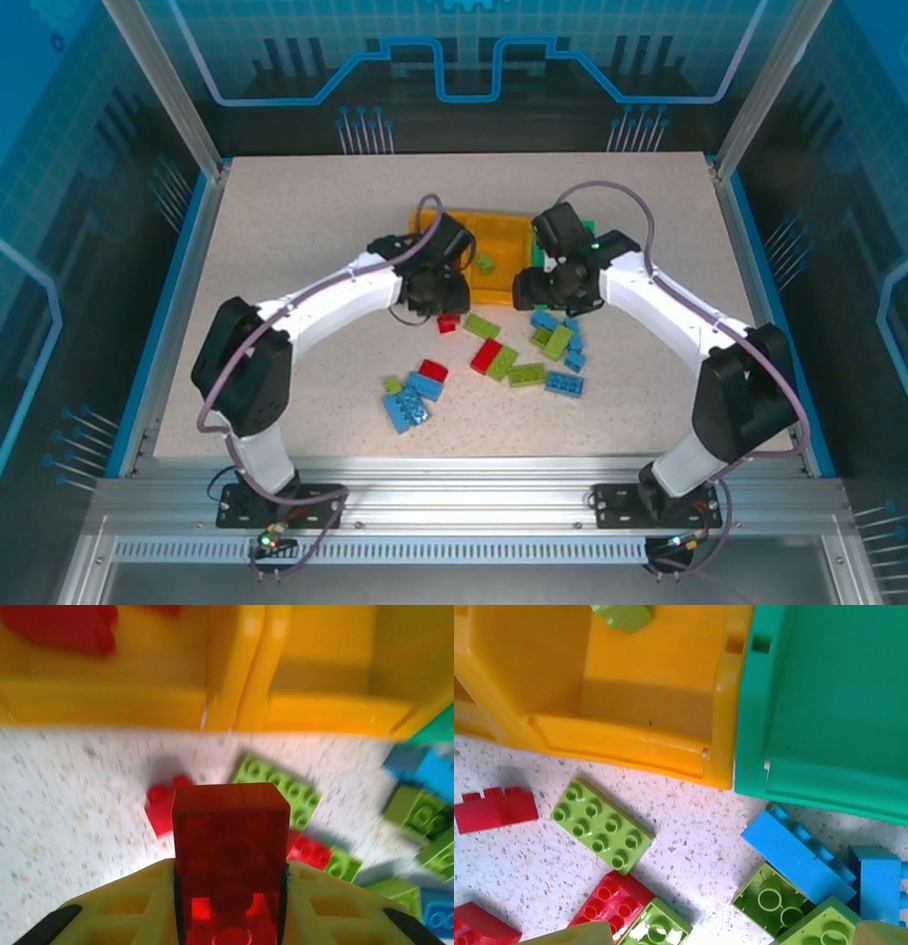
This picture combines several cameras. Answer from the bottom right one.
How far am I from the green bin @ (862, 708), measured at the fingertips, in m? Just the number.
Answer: 0.152
